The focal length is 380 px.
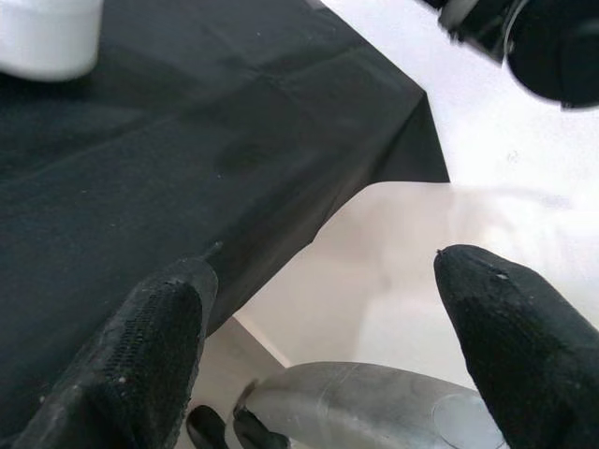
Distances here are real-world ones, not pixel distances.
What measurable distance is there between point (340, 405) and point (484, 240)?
297 millimetres

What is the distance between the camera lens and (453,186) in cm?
49.8

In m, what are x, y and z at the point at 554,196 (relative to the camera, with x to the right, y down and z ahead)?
(0.289, -0.032, 0.436)

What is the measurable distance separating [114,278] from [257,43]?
0.31 meters

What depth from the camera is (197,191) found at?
261 mm

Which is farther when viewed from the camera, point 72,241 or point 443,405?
point 443,405

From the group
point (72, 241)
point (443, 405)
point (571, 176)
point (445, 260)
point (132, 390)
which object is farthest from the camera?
point (571, 176)

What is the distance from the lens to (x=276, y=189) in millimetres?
303

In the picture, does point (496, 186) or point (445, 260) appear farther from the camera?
point (496, 186)

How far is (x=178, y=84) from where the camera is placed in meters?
0.31

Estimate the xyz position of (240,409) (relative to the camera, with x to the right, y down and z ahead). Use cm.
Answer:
(-8.6, 24.8, 50.7)

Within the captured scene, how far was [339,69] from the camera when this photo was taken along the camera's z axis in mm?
457

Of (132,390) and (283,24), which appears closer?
(132,390)

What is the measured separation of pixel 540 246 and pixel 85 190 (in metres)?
0.49

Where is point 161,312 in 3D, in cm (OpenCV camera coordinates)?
(-2.8, 1.7, 7.3)

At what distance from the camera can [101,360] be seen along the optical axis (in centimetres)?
6.3

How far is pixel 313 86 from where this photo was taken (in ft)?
1.36

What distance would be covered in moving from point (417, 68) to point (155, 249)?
405 millimetres

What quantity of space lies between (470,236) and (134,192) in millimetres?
434

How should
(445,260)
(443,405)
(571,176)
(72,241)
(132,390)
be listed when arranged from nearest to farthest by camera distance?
(132,390)
(445,260)
(72,241)
(443,405)
(571,176)

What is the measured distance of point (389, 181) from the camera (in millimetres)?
558

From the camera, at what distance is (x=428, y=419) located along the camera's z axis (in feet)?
0.98
